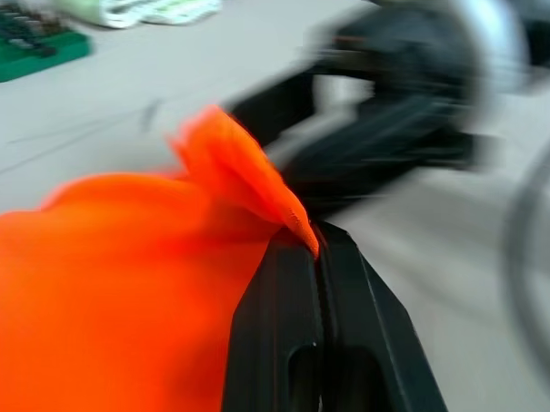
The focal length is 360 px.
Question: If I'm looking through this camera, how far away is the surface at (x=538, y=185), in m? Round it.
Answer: 0.23 metres or so.

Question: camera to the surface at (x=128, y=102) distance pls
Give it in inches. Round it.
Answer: That's 11 inches.

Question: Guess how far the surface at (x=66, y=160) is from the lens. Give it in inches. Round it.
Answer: 9 inches, roughly.

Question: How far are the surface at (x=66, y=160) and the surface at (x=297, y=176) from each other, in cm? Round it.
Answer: About 20 centimetres.

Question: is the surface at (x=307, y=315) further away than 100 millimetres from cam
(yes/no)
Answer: no

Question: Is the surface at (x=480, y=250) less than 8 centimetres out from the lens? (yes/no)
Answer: no

